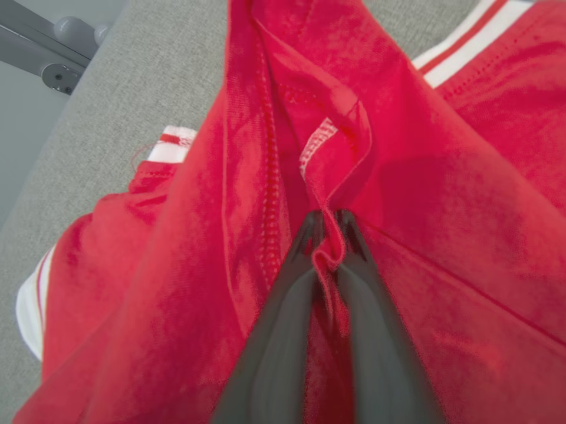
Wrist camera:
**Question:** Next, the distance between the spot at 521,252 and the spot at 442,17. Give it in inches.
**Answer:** approximately 3.8 inches

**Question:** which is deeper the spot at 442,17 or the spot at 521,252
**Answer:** the spot at 442,17

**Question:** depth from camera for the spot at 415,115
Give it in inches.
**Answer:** approximately 3.6 inches

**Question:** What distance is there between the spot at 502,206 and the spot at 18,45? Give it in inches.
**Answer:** approximately 21.0 inches

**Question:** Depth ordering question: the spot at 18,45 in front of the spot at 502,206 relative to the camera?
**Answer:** no

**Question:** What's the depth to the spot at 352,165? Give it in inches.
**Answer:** approximately 3.9 inches

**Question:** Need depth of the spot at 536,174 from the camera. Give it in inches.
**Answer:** approximately 3.1 inches

